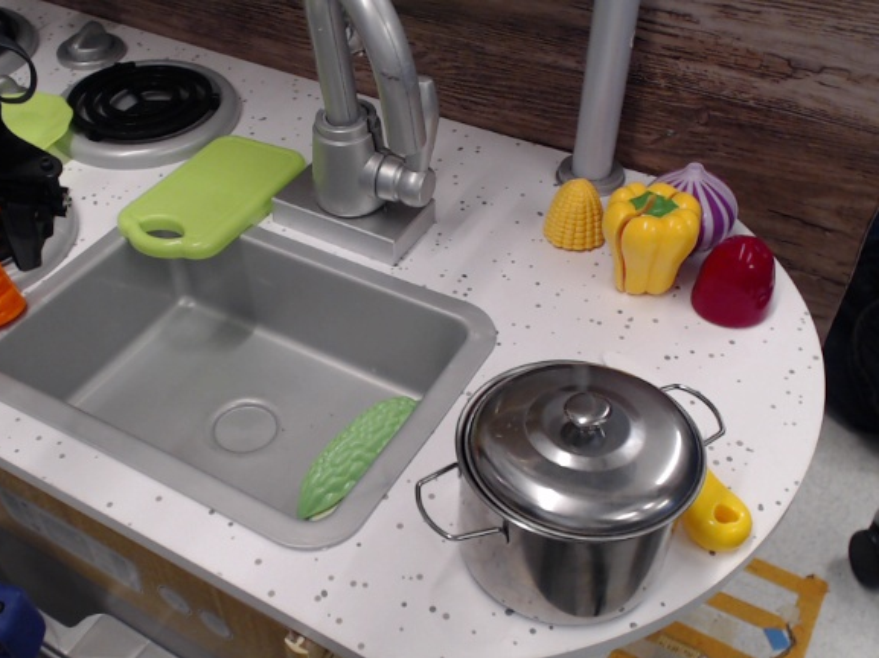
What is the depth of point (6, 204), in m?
0.42
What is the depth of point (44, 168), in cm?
40.8
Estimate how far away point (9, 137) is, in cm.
41.5
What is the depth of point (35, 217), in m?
0.42
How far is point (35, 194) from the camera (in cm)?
41.8
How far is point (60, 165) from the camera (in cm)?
41.0
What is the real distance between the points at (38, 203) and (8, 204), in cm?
1.3
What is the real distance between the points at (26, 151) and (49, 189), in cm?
1.9
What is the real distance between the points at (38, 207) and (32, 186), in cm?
1.1
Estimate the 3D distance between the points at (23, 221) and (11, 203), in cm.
1.1
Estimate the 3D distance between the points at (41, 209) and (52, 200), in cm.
0.9
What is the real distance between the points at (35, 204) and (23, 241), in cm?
2.6
